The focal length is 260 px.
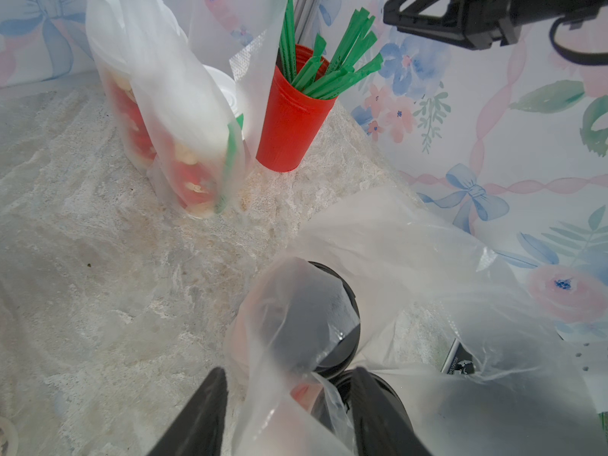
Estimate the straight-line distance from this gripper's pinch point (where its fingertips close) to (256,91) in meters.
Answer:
0.200

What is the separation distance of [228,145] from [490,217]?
60.9 cm

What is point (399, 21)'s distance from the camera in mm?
243

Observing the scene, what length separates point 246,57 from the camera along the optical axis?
185mm

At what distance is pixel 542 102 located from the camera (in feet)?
1.490

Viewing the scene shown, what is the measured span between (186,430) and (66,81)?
0.518 metres

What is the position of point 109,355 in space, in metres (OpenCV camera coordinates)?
(-0.215, 0.133, 0.271)

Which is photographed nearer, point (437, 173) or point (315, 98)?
point (315, 98)

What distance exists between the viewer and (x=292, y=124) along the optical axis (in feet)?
1.260

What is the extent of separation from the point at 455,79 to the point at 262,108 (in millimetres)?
472

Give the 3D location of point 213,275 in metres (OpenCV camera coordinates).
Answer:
(-0.128, 0.062, 0.351)

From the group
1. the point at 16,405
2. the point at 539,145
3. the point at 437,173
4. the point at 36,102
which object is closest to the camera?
the point at 16,405

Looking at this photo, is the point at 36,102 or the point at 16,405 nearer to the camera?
the point at 16,405

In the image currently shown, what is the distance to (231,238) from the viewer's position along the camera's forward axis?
384 mm

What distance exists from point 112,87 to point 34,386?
29.0 centimetres

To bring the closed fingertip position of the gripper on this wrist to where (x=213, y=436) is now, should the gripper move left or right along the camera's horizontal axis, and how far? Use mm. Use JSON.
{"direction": "left", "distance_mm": 24}

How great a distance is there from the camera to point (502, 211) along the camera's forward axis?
571 millimetres

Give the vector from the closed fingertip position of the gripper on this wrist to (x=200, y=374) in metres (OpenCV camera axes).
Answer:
(-0.122, 0.114, 0.205)

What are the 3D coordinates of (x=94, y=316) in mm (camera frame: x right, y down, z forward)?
(-239, 95, 279)

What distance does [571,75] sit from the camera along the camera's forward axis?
1.379ft

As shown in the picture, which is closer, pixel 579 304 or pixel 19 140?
pixel 19 140

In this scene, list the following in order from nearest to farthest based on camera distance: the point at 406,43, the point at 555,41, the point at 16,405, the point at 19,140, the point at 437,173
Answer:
the point at 16,405 → the point at 19,140 → the point at 555,41 → the point at 406,43 → the point at 437,173

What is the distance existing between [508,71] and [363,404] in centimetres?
59.6

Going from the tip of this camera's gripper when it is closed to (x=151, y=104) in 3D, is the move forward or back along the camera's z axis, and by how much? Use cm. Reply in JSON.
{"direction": "forward", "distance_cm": 11.5}

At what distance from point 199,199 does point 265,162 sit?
0.165m

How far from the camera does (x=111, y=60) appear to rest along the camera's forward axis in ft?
0.733

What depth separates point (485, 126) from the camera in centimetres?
52.0
